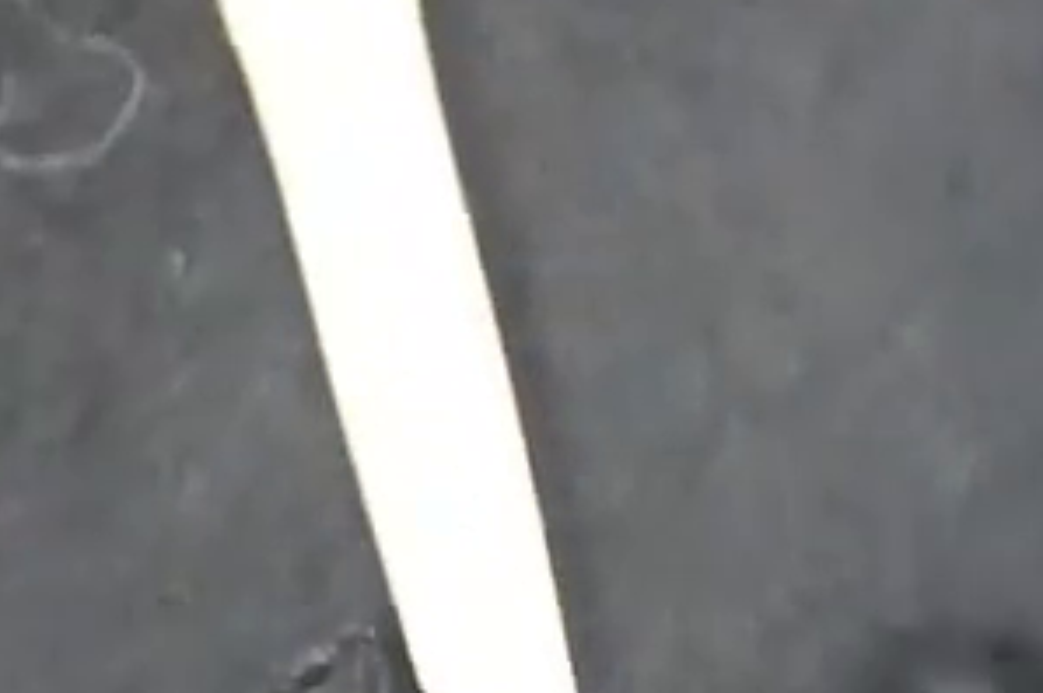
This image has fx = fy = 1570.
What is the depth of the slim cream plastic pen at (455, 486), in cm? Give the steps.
Actual size: about 1.2 cm
Edge pixels: (368, 511), (527, 467)
Apparent size = sqrt((527 - 368)^2 + (511 - 467)^2) = 165 px
Distance from the camera = focal length * actual size / apparent size = 1570 * 1.2 / 165 = 11.4 cm
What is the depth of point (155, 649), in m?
0.12
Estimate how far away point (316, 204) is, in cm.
11.1
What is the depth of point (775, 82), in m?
0.11
